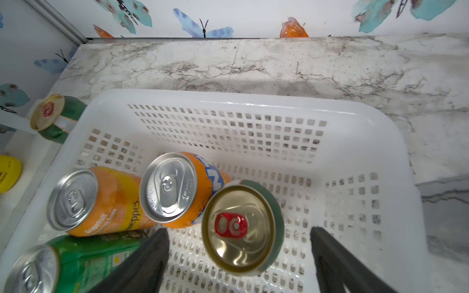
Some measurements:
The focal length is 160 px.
Question: Tell me how wide the gold-topped dark green can seen at x=239, y=253 is. Use metres.
Answer: about 0.060m

Question: From where this photo was taken, how far away is the bright green can seen at x=76, y=263, in metres?
Answer: about 0.143m

Question: the gold-topped dark green can seen at x=239, y=253 or the basket seen at x=228, y=101 nearer to camera
Answer: the gold-topped dark green can

Question: camera to the orange cans seen at x=167, y=187 distance pls
Use metres.
Answer: about 0.136m

